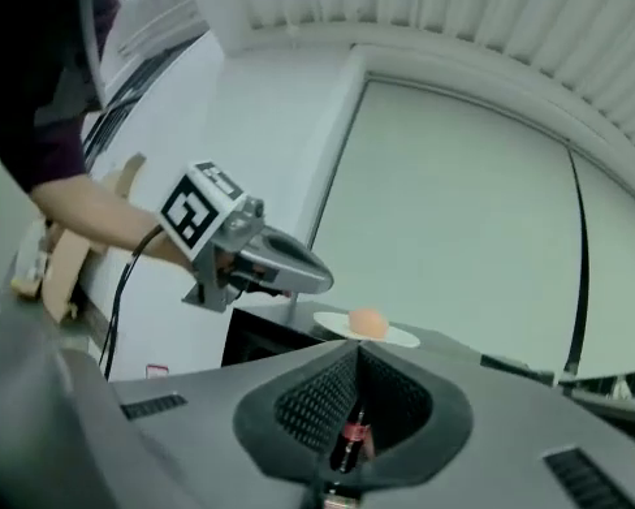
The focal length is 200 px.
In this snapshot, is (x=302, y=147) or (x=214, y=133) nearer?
(x=302, y=147)

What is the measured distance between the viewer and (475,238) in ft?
2.514

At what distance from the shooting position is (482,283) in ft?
2.426

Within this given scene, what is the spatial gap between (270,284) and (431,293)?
0.821 metres

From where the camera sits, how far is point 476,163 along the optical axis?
0.795m

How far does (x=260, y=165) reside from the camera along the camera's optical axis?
0.875m

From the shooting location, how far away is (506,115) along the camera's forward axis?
2.508 ft

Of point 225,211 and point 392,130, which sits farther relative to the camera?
point 392,130

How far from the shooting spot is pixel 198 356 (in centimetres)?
81.6

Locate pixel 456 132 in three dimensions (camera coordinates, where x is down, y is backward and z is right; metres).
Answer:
(-0.719, -0.837, 0.776)

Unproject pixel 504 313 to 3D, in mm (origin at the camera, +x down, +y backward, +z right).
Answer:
(317, -696, 911)

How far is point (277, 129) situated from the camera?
88.9 centimetres

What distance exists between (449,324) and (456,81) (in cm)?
155.2

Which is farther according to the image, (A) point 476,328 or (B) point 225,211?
(A) point 476,328

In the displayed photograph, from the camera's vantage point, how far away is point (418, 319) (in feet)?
2.566

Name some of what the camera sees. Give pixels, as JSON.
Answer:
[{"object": "plate", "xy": [388, 336]}]

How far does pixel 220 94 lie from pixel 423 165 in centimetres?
136.8

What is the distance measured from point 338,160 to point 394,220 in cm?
42.6
